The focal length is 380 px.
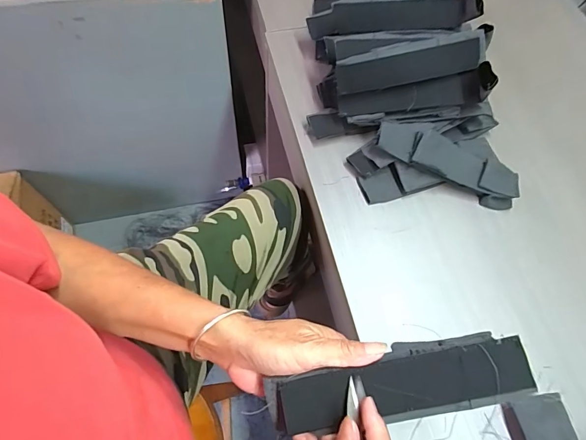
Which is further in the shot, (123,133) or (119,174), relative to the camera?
(119,174)

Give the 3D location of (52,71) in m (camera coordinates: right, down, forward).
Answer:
(-0.505, -0.313, 0.794)

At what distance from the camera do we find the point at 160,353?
434 mm

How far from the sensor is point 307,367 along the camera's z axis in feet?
0.917

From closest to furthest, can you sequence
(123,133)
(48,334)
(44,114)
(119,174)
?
(48,334)
(44,114)
(123,133)
(119,174)

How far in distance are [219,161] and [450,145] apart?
80.9 centimetres

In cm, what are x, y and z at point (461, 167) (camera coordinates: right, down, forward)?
(22.1, -6.8, 49.4)

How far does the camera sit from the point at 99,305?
1.009 feet

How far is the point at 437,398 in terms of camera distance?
0.277 meters

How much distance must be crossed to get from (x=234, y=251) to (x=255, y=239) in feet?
0.108

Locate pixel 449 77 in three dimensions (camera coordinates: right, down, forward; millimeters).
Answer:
(205, -186, 494)

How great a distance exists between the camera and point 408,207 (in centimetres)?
50.2

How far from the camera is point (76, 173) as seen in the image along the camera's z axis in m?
1.079

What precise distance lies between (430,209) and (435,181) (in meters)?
0.039

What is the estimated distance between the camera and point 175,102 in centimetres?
93.3

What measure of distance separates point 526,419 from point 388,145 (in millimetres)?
334

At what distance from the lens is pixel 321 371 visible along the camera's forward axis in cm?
28.2

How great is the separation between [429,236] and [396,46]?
0.245 metres

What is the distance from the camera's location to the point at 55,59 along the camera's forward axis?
769 mm

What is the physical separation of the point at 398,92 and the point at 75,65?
0.680 metres

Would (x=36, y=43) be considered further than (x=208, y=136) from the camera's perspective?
No

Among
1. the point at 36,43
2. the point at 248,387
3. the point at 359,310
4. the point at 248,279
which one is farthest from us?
the point at 36,43
